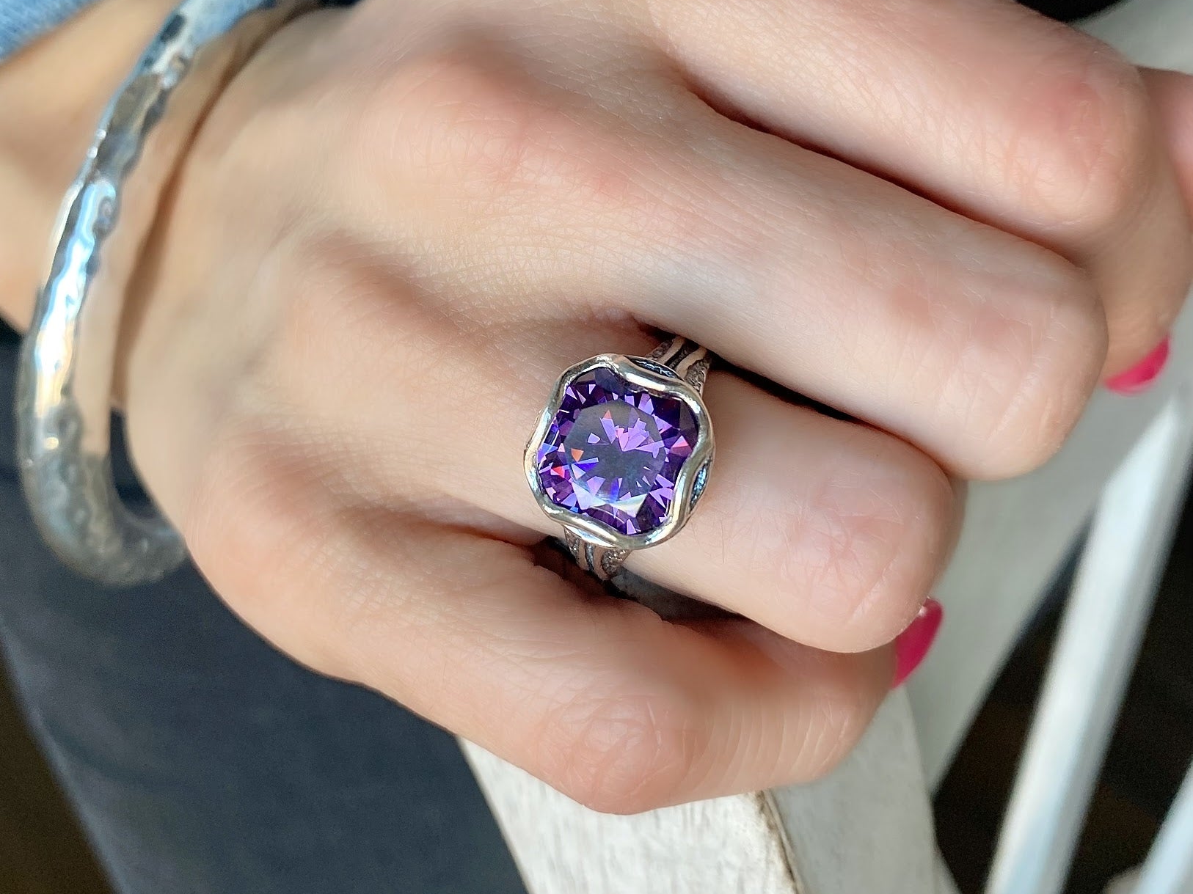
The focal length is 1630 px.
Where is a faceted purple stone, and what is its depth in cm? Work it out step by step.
Location: (616, 452)
Opposite edges: (610, 369), (618, 530)
Span in pixels = √((618 - 610)² + (530 - 369)²) = 161 px
True span ≈ 1.4 cm
Distance from the camera = focal length · true span / span in pixels = 1630 · 1.4 / 161 = 14.2 cm
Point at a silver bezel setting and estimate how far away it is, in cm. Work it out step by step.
Location: (686, 474)
Opposite edges: (609, 546), (647, 363)
Span in pixels = √((647 - 609)² + (546 - 363)²) = 187 px
True span ≈ 1.6 cm
Distance from the camera = focal length · true span / span in pixels = 1630 · 1.6 / 187 = 13.9 cm
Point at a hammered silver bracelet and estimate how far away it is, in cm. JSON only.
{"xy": [113, 256], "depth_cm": 17.9}
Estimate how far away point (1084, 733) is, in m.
0.232
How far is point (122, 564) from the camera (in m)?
0.198
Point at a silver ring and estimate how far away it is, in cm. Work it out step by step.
Location: (624, 452)
Opposite edges: (578, 562), (675, 336)
Span in pixels = √((675 - 578)² + (562 - 336)²) = 246 px
True span ≈ 2.2 cm
Distance from the camera = focal length · true span / span in pixels = 1630 · 2.2 / 246 = 14.6 cm
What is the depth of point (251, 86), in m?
0.192
